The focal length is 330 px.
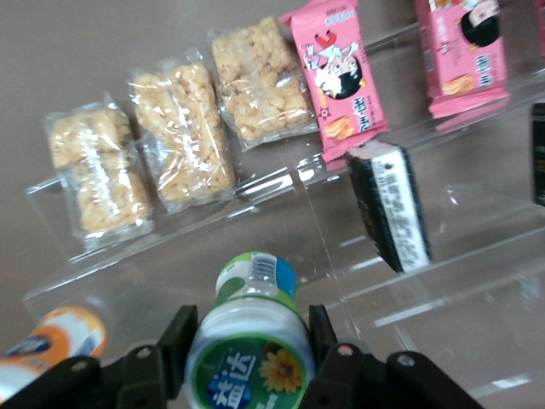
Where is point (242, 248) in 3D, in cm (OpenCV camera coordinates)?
(-3.5, 4.5, 33.8)

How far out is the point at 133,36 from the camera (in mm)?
296

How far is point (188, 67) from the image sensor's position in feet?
0.846

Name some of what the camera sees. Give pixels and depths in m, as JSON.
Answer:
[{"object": "green gum", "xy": [249, 341], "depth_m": 0.129}]

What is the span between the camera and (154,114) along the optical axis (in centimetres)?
27.0

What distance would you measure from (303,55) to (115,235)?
0.707 ft

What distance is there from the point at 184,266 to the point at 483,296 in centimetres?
32.1

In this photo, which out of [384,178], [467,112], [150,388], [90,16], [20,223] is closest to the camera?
[150,388]

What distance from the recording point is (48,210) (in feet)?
1.083

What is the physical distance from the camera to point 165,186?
27.8cm

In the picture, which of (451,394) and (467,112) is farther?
(467,112)

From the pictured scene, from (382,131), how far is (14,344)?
44.5cm

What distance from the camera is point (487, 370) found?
373 mm

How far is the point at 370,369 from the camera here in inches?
4.03

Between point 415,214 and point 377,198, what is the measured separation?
23 mm

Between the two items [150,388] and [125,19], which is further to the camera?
[125,19]

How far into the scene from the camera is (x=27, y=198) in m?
0.328

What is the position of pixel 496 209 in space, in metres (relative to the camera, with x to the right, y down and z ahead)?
(0.225, 0.004, 0.332)
